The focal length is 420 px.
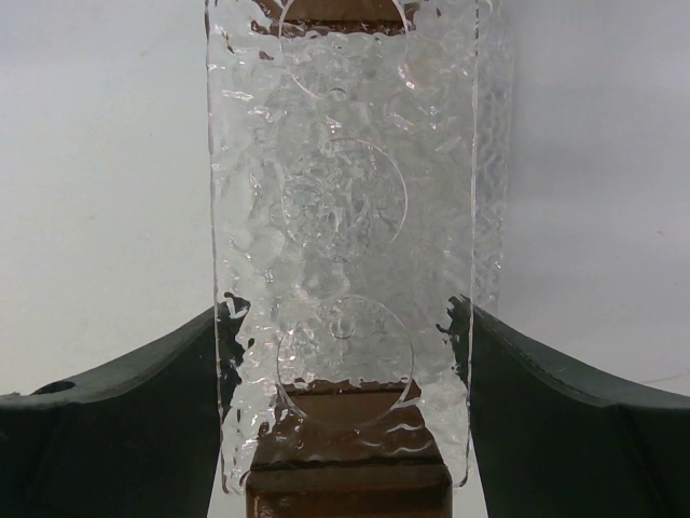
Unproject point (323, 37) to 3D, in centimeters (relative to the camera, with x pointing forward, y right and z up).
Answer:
(10.8, -0.7, 5.8)

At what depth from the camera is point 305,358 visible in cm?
11.6

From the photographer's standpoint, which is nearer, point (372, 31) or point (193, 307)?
point (372, 31)

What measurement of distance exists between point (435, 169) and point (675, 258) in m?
0.177

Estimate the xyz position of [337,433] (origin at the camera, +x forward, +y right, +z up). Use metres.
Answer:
(0.116, -0.003, -0.047)

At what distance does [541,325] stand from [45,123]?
0.271 meters

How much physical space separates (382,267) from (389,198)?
19mm

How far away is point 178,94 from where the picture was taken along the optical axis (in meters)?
0.206

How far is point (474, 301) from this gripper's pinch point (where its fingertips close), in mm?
92

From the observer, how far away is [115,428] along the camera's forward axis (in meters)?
0.069

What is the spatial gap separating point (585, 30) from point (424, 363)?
0.629 ft

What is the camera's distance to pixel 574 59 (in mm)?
207

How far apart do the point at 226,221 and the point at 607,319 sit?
202 mm

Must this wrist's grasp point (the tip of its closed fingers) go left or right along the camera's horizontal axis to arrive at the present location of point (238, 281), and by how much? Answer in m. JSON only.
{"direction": "left", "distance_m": 0.029}

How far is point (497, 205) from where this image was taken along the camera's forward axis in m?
0.212

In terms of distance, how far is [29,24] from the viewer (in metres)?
0.204

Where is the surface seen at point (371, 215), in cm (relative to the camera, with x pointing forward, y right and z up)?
(11.4, 0.6, 1.2)

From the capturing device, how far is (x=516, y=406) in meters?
0.091

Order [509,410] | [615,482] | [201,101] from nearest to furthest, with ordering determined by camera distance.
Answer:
[615,482] → [509,410] → [201,101]

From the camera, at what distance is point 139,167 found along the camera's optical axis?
0.209m

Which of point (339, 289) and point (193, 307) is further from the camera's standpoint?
point (193, 307)

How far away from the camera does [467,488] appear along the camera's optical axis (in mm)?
225

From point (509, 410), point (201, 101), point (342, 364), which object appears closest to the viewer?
point (509, 410)

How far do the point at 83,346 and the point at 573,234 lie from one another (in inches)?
10.18

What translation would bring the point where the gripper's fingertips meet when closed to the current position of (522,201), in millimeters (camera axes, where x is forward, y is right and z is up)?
(63, 88, 47)

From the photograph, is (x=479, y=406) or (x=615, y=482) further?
(x=479, y=406)

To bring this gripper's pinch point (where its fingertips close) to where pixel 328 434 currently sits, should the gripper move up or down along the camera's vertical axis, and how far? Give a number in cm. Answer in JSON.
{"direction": "down", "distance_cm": 3.1}
